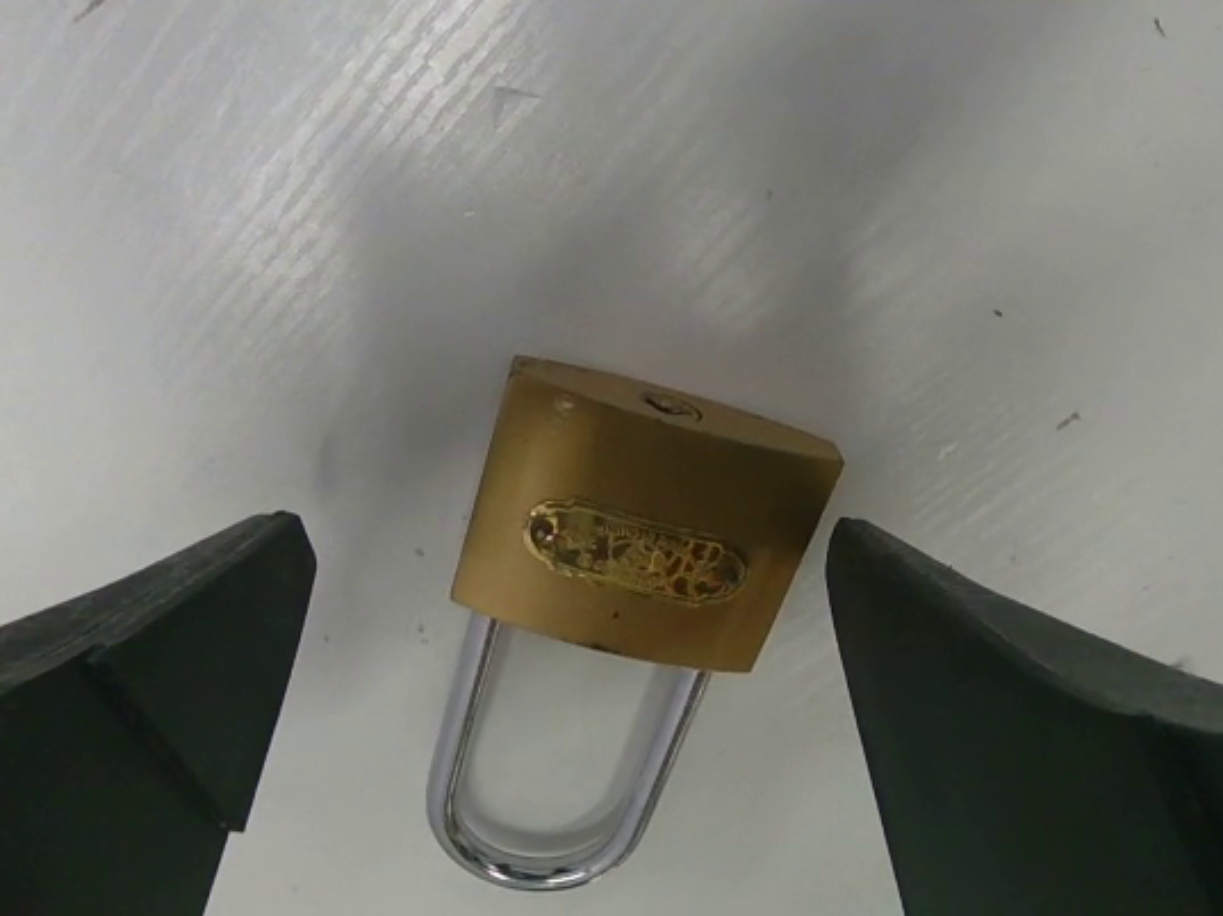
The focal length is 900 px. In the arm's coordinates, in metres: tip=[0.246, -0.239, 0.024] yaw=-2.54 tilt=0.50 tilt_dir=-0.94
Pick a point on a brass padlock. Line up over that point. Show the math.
Brass padlock: at (645, 516)
Going straight down, the gripper lands at: (565, 529)
Offset right in the image ≈ 0.013 m
Offset up in the image ≈ 0.005 m
Image right, in the arm's axes = (cos(yaw), sin(yaw)) = (cos(-2.54), sin(-2.54)) = (-0.824, -0.566)
Image up, in the arm's axes = (-sin(yaw), cos(yaw)) = (0.566, -0.824)
Move = offset right * image right + offset up * image up = 0.013 * (-0.824, -0.566) + 0.005 * (0.566, -0.824) = (-0.008, -0.011) m
Goal = tip + move = (0.246, -0.239) + (-0.008, -0.011) = (0.238, -0.250) m
Distance to move = sqrt((-0.008)^2 + (-0.011)^2) = 0.014 m
Lined up before the move (within 0.02 m)? 0.014 < 0.02, so yes
